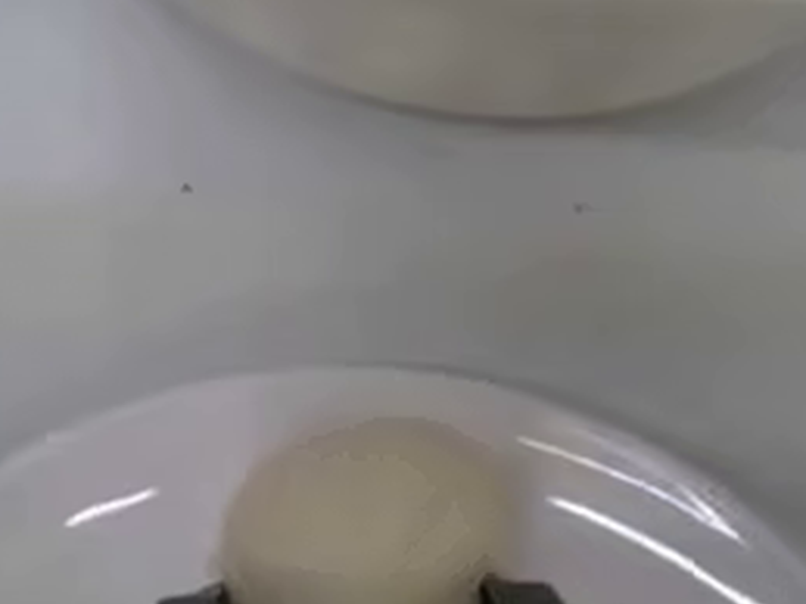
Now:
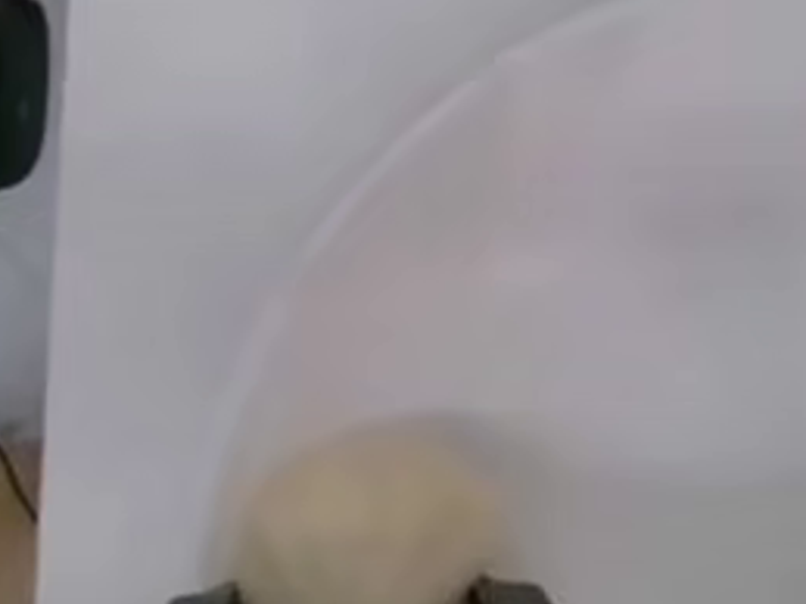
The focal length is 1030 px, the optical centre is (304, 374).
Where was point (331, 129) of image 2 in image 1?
out of view
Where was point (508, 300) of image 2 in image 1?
out of view
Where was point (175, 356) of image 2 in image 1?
out of view
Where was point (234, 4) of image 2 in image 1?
out of view
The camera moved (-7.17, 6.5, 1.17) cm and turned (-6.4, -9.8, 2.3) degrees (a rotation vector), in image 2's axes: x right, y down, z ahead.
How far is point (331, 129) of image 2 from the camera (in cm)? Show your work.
Match in image 1: out of view, so can't triangulate
Estimated depth ≈ 28.0 cm
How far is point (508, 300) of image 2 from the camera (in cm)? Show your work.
Match in image 1: out of view, so can't triangulate
Estimated depth ≈ 25.7 cm
